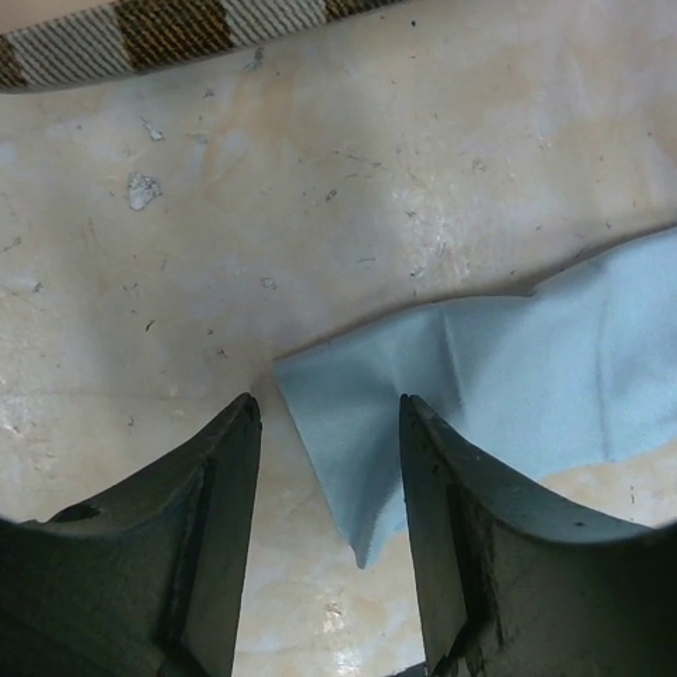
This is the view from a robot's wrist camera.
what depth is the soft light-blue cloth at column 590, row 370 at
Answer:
16.3 centimeters
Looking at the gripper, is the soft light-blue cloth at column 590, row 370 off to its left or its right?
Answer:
right
